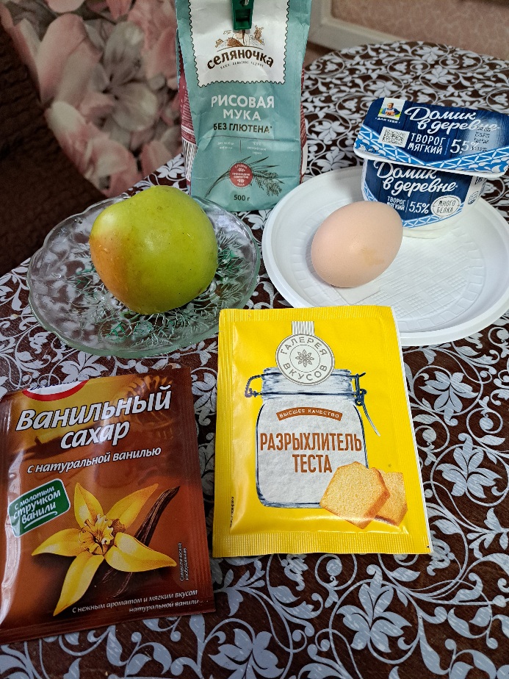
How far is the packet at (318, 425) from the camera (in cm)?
22.0
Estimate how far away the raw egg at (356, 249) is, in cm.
27.0
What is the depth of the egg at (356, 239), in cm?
27.0
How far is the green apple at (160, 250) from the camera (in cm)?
25.2
